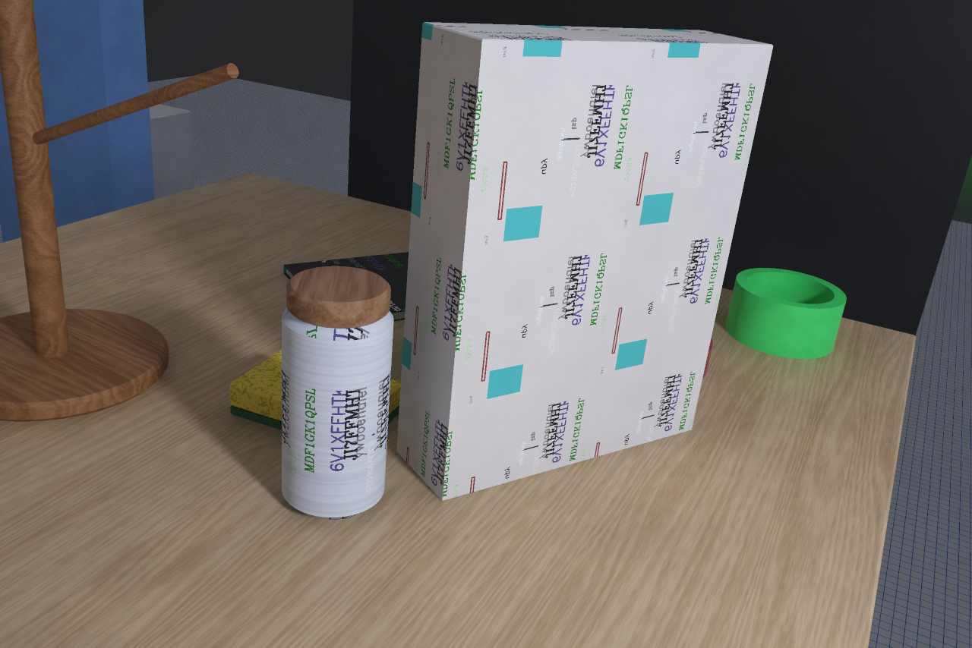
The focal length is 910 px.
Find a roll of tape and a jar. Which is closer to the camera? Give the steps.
Roll of tape: at (784, 318), depth ≈ 78.0 cm
Jar: at (336, 390), depth ≈ 48.4 cm
Comparison: 48.4 < 78.0
Closer: jar
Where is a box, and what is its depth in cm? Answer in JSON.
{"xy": [566, 240], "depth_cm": 52.2}
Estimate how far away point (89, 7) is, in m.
1.852
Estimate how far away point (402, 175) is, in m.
1.350
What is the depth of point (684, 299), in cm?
59.8
